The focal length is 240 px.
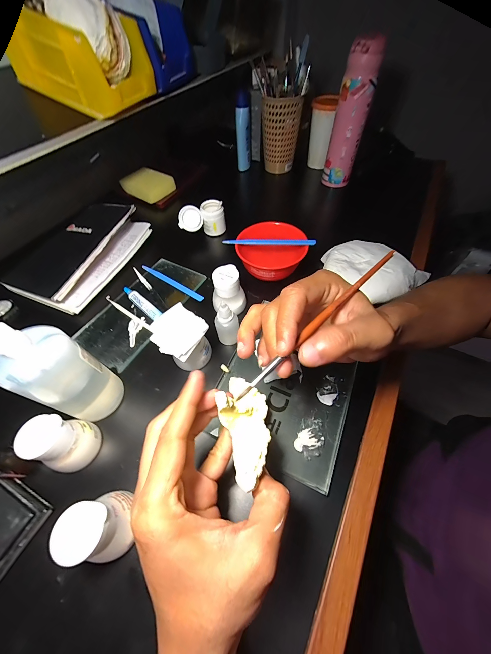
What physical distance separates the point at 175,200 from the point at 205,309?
34.5cm

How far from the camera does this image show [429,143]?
548mm

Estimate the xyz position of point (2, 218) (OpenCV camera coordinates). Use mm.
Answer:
(-446, -199, 442)

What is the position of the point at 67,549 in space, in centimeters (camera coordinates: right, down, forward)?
(-12.8, 16.0, 17.3)

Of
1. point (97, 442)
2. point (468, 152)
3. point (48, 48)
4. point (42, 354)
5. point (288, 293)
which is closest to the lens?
point (288, 293)

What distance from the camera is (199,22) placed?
19.74 inches

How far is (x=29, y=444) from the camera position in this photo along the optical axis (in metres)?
0.214

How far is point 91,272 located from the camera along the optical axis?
1.344 ft

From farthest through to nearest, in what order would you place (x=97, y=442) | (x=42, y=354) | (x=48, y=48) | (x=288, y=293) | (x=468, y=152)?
(x=468, y=152) → (x=48, y=48) → (x=97, y=442) → (x=42, y=354) → (x=288, y=293)

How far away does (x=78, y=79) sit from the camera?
1.027ft

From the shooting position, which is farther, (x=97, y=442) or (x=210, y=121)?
(x=210, y=121)

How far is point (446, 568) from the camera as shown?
304 millimetres

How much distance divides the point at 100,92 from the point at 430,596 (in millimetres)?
791

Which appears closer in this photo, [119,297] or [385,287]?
[385,287]

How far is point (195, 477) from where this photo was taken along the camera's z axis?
183mm

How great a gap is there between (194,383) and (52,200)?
0.532 metres

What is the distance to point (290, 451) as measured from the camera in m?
0.255

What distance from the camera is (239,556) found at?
134 millimetres

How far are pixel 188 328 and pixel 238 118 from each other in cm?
54.0

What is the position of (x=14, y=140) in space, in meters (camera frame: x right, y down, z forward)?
(-0.357, -0.289, 0.372)

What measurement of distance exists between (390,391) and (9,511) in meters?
0.399

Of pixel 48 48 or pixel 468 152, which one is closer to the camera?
pixel 48 48

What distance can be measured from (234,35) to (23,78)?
0.438 m
